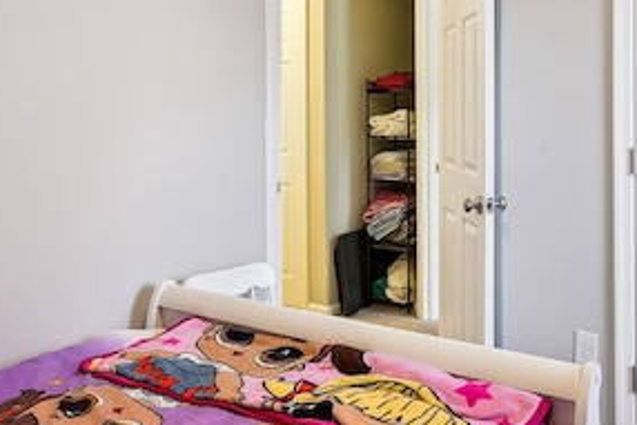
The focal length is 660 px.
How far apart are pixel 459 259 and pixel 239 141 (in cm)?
103

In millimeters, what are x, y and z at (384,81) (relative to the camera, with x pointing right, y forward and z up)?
(423, 4060, 831)

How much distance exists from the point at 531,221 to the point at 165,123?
1.38 metres

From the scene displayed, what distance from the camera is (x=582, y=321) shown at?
2.38 metres

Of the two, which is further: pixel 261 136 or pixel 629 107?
pixel 261 136

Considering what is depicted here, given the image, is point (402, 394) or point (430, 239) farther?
point (430, 239)

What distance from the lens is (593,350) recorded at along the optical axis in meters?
2.36

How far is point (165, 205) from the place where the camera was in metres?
2.39

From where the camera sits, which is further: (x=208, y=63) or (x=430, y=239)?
(x=430, y=239)

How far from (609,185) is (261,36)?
1.46 metres

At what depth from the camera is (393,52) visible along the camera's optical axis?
4259 mm

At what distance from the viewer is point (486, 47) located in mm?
2315

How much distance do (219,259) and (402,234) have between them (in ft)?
5.84

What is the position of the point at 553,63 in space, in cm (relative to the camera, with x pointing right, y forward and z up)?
(88, 231, 55)

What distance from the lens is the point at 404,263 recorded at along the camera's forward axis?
4170 mm

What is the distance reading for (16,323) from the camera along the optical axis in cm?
204

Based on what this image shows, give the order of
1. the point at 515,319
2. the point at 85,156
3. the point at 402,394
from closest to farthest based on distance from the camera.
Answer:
the point at 402,394
the point at 85,156
the point at 515,319

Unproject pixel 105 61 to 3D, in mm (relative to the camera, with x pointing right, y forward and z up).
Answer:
(-658, 2145, 487)

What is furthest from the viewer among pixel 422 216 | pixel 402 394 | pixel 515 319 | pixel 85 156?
pixel 422 216

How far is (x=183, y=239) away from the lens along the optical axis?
2470 mm

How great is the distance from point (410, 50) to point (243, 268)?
7.64ft

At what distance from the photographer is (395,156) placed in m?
4.16

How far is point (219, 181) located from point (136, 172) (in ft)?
1.20
